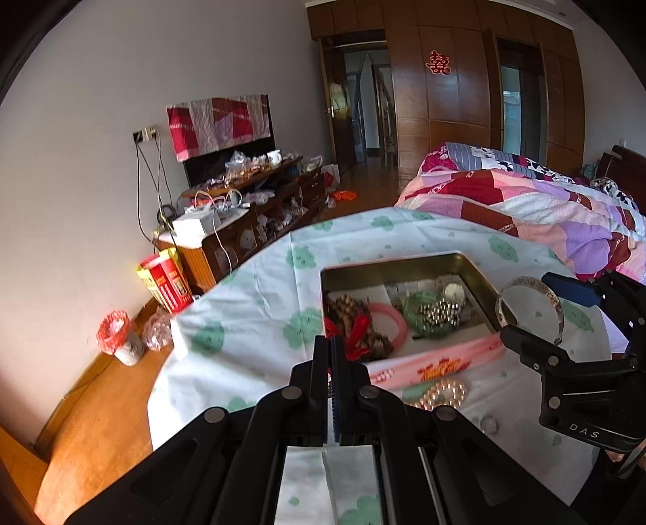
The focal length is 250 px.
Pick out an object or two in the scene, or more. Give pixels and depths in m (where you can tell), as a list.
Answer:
- pink bangle (397,318)
- pearl necklace (442,394)
- silver bangle (529,301)
- patchwork quilt (545,218)
- small ring (489,424)
- pink tin box (436,364): 0.194 m

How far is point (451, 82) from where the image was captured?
1877 mm

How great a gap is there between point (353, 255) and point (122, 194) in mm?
1315

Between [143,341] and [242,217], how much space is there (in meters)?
0.86

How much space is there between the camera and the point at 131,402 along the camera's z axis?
783 millimetres

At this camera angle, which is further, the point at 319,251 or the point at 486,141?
the point at 486,141

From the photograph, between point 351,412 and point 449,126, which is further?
point 449,126

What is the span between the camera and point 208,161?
1309 millimetres

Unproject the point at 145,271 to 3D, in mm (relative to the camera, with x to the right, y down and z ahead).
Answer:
(-935, -33, 1042)

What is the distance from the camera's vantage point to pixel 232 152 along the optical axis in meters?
1.44

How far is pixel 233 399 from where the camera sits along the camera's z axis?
0.20 meters

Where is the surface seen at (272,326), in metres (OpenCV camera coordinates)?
(-0.063, 0.057, 0.287)

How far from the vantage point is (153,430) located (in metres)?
0.18

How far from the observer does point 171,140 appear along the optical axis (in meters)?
1.11

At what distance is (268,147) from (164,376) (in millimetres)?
1935

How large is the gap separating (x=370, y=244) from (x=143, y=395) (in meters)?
1.16

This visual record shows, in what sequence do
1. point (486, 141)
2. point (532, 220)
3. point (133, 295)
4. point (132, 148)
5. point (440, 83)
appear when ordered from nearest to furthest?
point (532, 220) < point (132, 148) < point (133, 295) < point (440, 83) < point (486, 141)

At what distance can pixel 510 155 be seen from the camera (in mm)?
1293
